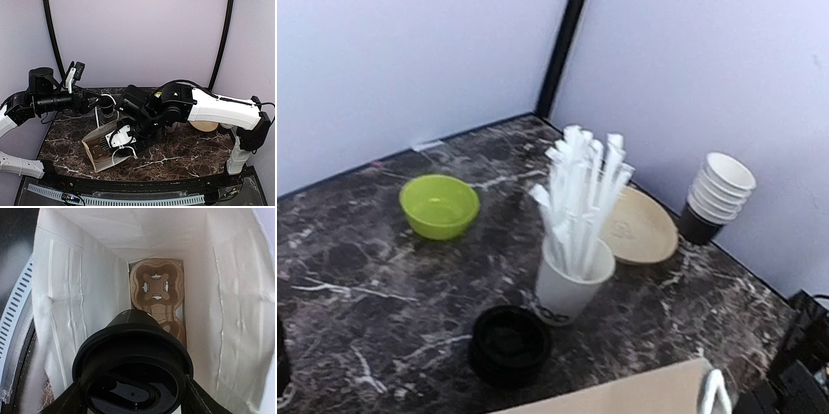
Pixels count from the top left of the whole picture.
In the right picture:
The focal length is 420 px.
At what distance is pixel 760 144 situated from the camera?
0.73 metres

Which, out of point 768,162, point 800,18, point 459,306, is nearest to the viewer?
point 459,306

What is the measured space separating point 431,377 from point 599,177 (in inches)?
11.86

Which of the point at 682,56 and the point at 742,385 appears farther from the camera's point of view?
the point at 682,56

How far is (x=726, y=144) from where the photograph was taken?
2.542 feet

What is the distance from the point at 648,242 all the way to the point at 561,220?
323 mm

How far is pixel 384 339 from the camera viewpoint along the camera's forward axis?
45.9 centimetres

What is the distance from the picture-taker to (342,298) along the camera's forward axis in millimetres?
483

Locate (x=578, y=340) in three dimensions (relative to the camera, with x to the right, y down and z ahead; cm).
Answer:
(3.5, 17.5, 53.7)

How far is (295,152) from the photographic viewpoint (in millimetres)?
582

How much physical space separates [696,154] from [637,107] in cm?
16.4

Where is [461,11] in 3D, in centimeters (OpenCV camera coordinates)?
(-15.8, -34.6, 68.4)

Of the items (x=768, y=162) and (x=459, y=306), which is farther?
(x=768, y=162)

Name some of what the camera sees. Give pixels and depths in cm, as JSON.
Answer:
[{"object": "counter", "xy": [345, 259], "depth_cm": 52.8}]

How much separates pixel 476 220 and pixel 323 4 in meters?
0.40

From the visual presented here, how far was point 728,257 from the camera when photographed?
2.513ft

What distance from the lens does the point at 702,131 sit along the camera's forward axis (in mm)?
802

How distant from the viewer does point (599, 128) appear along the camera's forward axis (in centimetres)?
97.2
